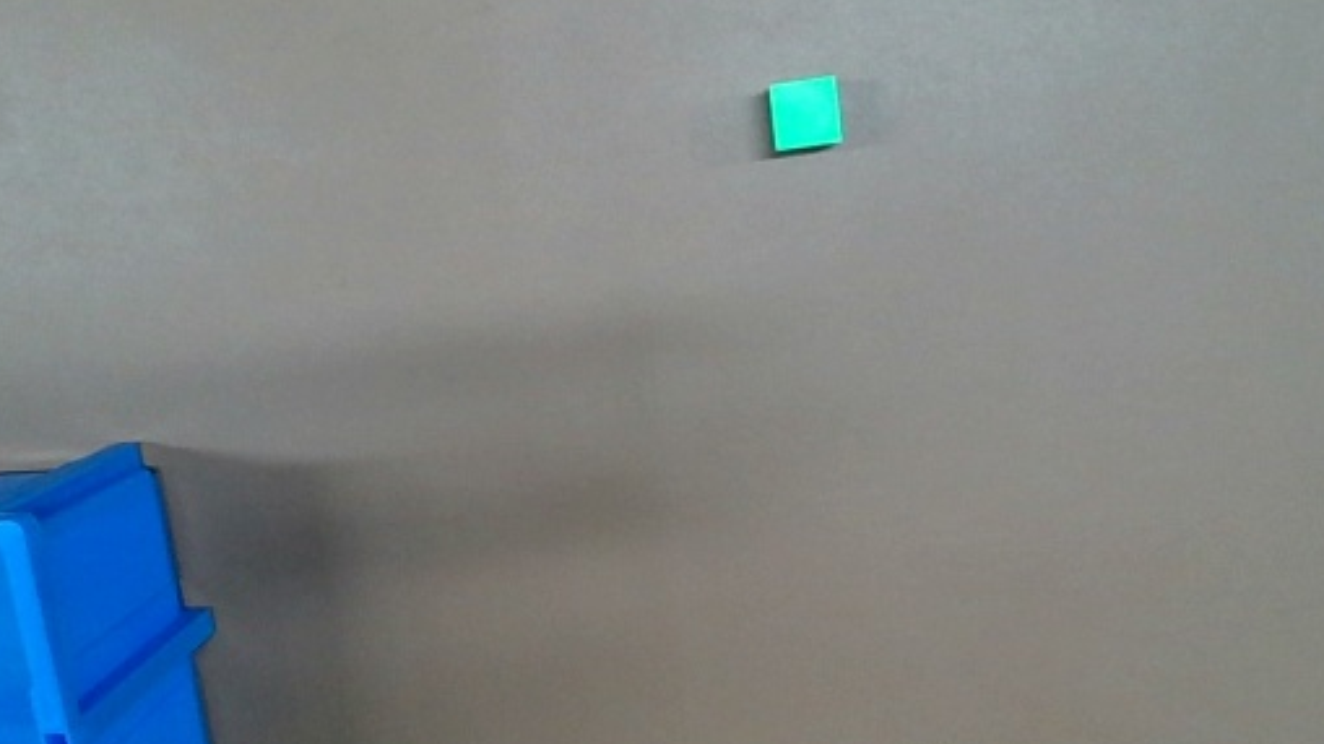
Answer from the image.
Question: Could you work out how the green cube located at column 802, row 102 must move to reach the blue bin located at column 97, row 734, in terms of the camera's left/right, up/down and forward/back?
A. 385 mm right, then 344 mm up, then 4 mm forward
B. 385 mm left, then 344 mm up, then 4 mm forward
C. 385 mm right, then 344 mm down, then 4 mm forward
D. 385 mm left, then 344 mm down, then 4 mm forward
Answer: D.

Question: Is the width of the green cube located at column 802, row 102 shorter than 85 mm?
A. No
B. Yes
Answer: B.

